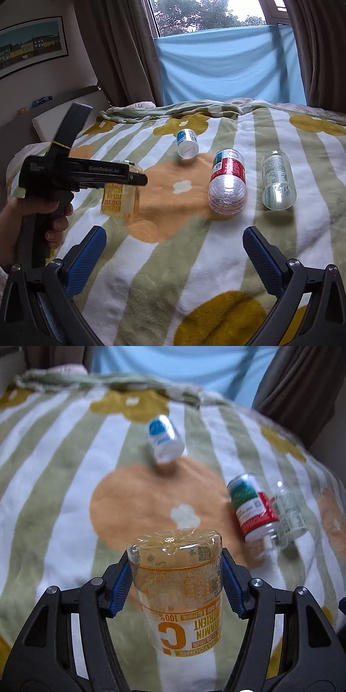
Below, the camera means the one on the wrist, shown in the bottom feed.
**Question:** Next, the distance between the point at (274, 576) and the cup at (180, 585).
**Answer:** ~8.2 inches

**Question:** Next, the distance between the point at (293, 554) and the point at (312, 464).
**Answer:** ~19.8 inches

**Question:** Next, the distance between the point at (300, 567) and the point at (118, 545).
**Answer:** ~12.2 inches

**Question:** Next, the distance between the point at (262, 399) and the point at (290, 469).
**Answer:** ~27.8 inches

